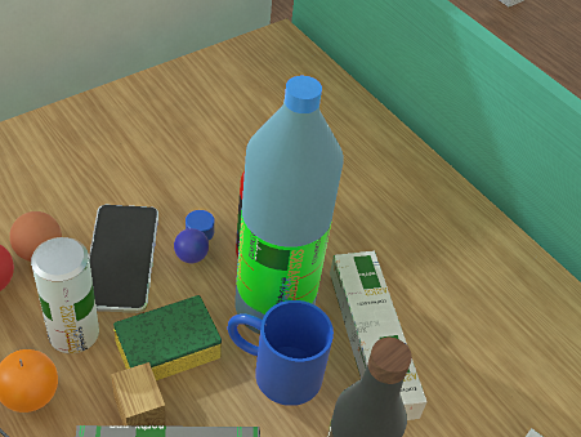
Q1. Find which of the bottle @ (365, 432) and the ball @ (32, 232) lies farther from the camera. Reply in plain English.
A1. The ball is the more distant one.

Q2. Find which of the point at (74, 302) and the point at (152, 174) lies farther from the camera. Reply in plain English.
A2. The point at (152, 174) is the more distant one.

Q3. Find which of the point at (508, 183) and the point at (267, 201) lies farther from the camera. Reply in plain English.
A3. The point at (508, 183) is the more distant one.

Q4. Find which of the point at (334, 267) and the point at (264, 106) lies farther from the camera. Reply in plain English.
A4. The point at (264, 106) is the more distant one.

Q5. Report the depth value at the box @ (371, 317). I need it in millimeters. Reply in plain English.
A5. Depth: 880 mm.

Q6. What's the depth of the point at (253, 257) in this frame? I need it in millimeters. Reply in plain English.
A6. I'd estimate 809 mm.

